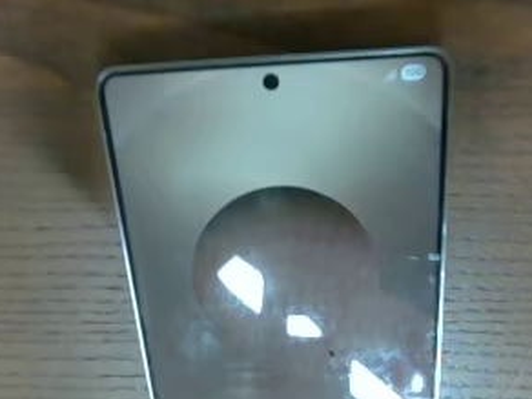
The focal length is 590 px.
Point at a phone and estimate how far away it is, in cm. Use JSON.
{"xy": [277, 150], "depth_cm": 13.5}
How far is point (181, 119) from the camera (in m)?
0.13
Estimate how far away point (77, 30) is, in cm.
13.3
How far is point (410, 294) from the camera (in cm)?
14.7
